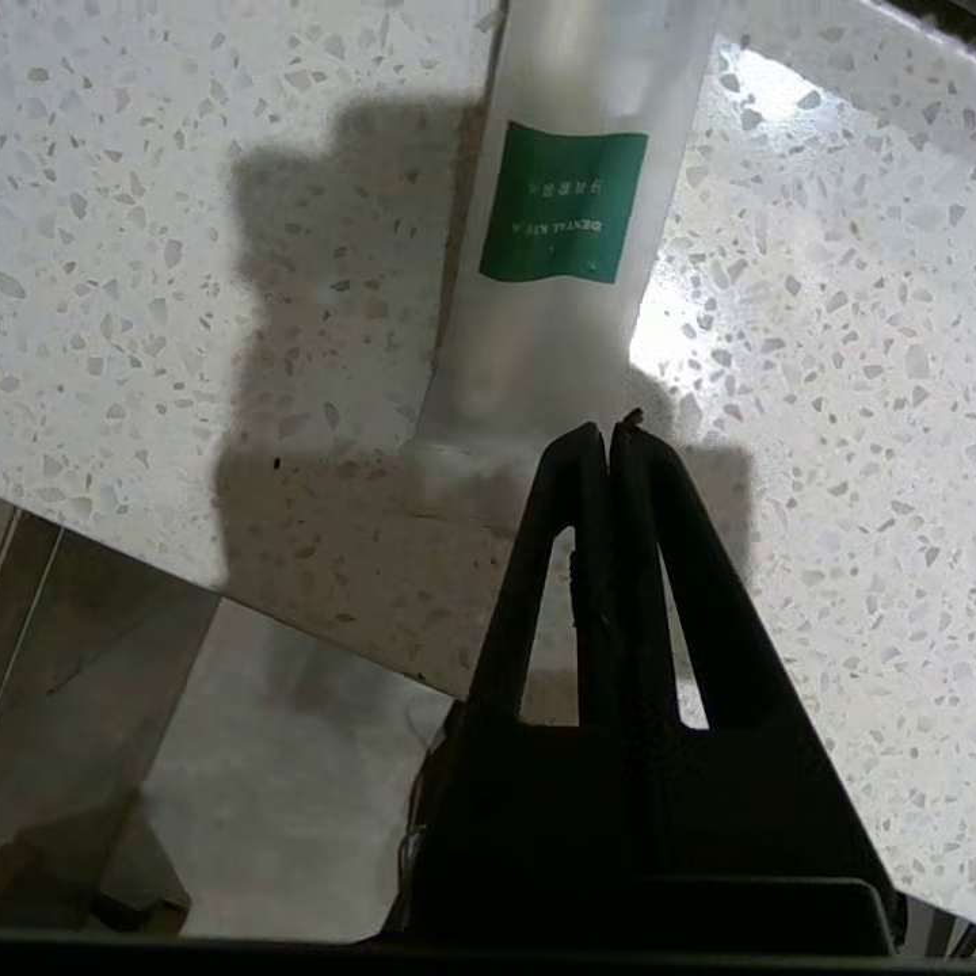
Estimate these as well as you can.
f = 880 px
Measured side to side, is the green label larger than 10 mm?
yes
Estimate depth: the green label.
roughly 157 mm
